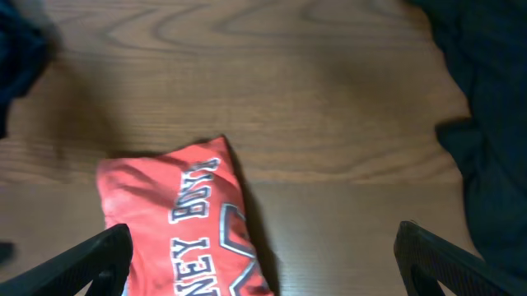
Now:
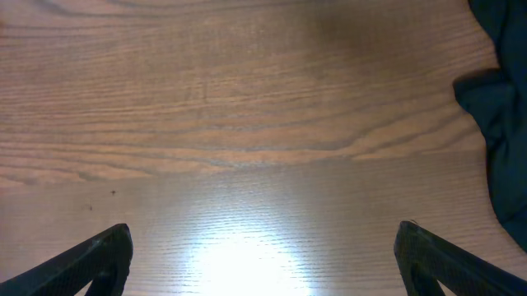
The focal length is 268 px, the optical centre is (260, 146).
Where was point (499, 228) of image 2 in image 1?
[475, 252]
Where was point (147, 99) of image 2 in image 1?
[179, 119]
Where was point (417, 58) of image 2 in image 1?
[406, 104]
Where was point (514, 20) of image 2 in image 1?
[479, 81]
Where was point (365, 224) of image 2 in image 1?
[359, 240]
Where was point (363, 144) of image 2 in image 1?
[360, 171]
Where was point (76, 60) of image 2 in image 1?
[122, 82]
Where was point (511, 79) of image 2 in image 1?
[480, 126]
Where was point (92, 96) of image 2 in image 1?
[132, 113]
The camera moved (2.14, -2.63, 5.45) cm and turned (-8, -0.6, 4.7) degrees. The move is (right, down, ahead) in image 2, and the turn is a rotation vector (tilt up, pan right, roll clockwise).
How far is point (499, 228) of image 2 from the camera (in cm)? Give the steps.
In image 1: (475, 252)
Lens distortion: small
Corrected for the turn = (475, 252) rotated by (8, 0.6, -4.7) degrees = (477, 194)
Disparity in y = 194 − 228 = -34 px
Pixels from centre = 194 − 146 = 48 px
Depth = (focal length × move down − pixels from centre × move ahead) ÷ disparity = (268 × (-2.63) − 48 × 5.45) ÷ (-34) = (-704.84 − 261.6) ÷ (-34) = -966.44 ÷ (-34) = 28.4 cm
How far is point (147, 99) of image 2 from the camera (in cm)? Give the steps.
In image 1: (179, 119)
Lens distortion: small
Corrected for the turn = (179, 119) rotated by (8, 0.6, -4.7) degrees = (177, 87)
Disparity in x = 177 − 147 = 30 px
Pixels from centre = 177 − 260 = -83 px
Depth = (focal length × move right − pixels from centre × move ahead) ÷ disparity = (268 × 2.14 − (-83) × 5.45) ÷ 30 = (573.52 − (-452.35)) ÷ 30 = 1025.87 ÷ 30 = 34.2 cm
